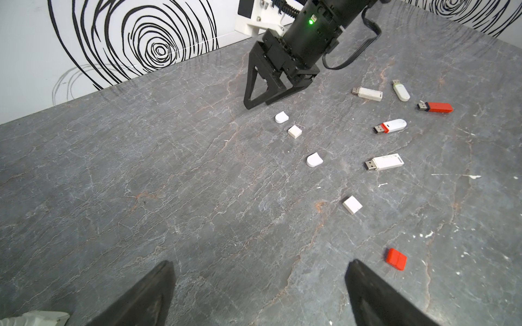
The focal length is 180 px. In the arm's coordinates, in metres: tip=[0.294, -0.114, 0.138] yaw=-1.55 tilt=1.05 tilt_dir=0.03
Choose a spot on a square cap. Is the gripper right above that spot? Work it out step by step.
Square cap: at (352, 204)
Spot straight below the gripper: (262, 281)
Offset right in the image ≈ 0.122 m
Offset up in the image ≈ 0.081 m
Image right, in the arm's axes = (cos(yaw), sin(yaw)) = (cos(-1.55), sin(-1.55)) = (0.021, -1.000)
Image up, in the arm's axes = (-sin(yaw), cos(yaw)) = (1.000, 0.021)
Move = offset right × image right + offset up × image up = 0.122 × (0.021, -1.000) + 0.081 × (1.000, 0.021) = (0.084, -0.120) m
Goal = tip + move = (0.294, -0.114) + (0.084, -0.120) = (0.378, -0.234) m
Distance to move = √(0.084² + (-0.120)²) = 0.146 m
Lined up (within 0.02 m)? 0.146 ≥ 0.02, so no
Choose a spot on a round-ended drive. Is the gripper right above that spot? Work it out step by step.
Round-ended drive: at (391, 125)
Spot straight below the gripper: (262, 281)
Offset right in the image ≈ 0.220 m
Offset up in the image ≈ 0.209 m
Image right, in the arm's axes = (cos(yaw), sin(yaw)) = (cos(-1.55), sin(-1.55)) = (0.021, -1.000)
Image up, in the arm's axes = (-sin(yaw), cos(yaw)) = (1.000, 0.021)
Move = offset right × image right + offset up × image up = 0.220 × (0.021, -1.000) + 0.209 × (1.000, 0.021) = (0.214, -0.216) m
Goal = tip + move = (0.294, -0.114) + (0.214, -0.216) = (0.508, -0.330) m
Distance to move = √(0.214² + (-0.216)²) = 0.304 m
Lined up (within 0.02 m)? 0.304 ≥ 0.02, so no
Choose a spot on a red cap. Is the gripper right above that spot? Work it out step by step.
Red cap: at (396, 259)
Spot straight below the gripper: (262, 281)
Offset right in the image ≈ 0.154 m
Offset up in the image ≈ 0.020 m
Image right, in the arm's axes = (cos(yaw), sin(yaw)) = (cos(-1.55), sin(-1.55)) = (0.021, -1.000)
Image up, in the arm's axes = (-sin(yaw), cos(yaw)) = (1.000, 0.021)
Move = offset right × image right + offset up × image up = 0.154 × (0.021, -1.000) + 0.020 × (1.000, 0.021) = (0.023, -0.154) m
Goal = tip + move = (0.294, -0.114) + (0.023, -0.154) = (0.317, -0.268) m
Distance to move = √(0.023² + (-0.154)²) = 0.156 m
Lined up (within 0.02 m)? 0.156 ≥ 0.02, so no
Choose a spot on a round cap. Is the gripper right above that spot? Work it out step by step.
Round cap: at (314, 159)
Spot straight below the gripper: (262, 281)
Offset right in the image ≈ 0.082 m
Offset up in the image ≈ 0.149 m
Image right, in the arm's axes = (cos(yaw), sin(yaw)) = (cos(-1.55), sin(-1.55)) = (0.021, -1.000)
Image up, in the arm's axes = (-sin(yaw), cos(yaw)) = (1.000, 0.021)
Move = offset right × image right + offset up × image up = 0.082 × (0.021, -1.000) + 0.149 × (1.000, 0.021) = (0.151, -0.079) m
Goal = tip + move = (0.294, -0.114) + (0.151, -0.079) = (0.445, -0.193) m
Distance to move = √(0.151² + (-0.079)²) = 0.170 m
Lined up (within 0.02 m)? 0.170 ≥ 0.02, so no
